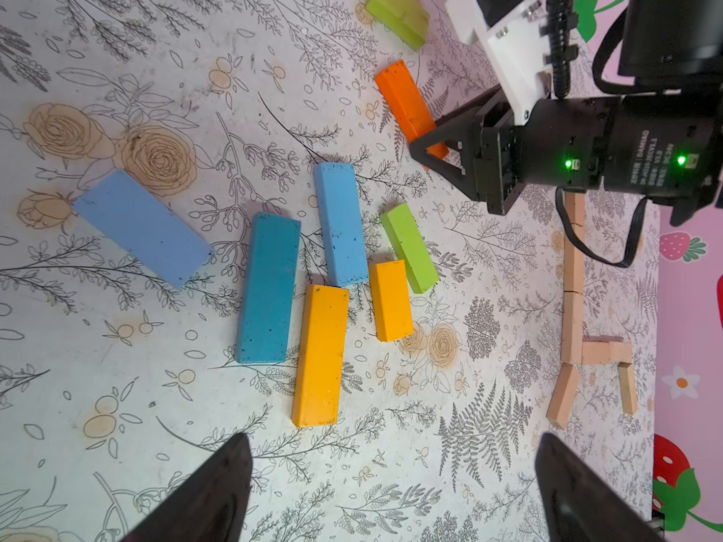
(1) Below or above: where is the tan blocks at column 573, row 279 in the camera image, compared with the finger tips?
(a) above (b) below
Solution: a
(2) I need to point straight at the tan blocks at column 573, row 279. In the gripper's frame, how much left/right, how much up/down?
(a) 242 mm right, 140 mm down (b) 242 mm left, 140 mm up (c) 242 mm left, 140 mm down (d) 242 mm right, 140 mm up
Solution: a
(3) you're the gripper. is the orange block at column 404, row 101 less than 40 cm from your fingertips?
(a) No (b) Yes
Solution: b
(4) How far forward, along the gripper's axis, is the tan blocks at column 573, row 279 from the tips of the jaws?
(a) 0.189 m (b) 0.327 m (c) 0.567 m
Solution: b
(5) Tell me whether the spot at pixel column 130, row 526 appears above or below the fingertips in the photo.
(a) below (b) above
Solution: a
